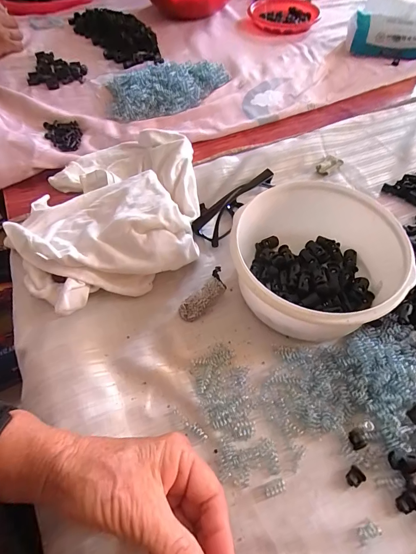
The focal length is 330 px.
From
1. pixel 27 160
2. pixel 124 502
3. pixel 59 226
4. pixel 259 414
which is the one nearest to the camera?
pixel 124 502

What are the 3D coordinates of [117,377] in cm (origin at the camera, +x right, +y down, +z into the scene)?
(-8.6, 9.5, 32.0)

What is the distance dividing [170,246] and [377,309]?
20.1cm

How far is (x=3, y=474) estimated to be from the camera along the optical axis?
0.218 m

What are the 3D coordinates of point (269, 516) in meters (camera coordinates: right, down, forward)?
(0.047, 0.181, 0.258)

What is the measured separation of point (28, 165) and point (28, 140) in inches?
2.14

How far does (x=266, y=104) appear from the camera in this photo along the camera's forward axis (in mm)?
561

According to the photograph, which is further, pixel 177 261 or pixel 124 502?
pixel 177 261

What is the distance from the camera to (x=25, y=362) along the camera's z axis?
0.329 m

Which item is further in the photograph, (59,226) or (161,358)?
(59,226)

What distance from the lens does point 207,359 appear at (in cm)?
32.1

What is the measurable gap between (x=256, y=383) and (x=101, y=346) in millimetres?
155

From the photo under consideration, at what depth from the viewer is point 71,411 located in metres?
0.294

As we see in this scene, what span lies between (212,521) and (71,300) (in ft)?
0.761

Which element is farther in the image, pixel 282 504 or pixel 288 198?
pixel 288 198

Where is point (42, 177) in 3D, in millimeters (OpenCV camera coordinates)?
(-248, -150, 495)

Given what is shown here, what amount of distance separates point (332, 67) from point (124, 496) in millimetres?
725

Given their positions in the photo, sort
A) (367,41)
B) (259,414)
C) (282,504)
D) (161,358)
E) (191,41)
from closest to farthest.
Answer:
(282,504) → (259,414) → (161,358) → (367,41) → (191,41)

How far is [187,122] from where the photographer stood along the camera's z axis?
0.550 meters

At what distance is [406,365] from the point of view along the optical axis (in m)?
0.294

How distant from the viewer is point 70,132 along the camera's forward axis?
1.817 feet

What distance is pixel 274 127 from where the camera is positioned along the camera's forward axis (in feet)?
1.739

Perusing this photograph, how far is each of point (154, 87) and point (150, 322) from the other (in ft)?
1.507
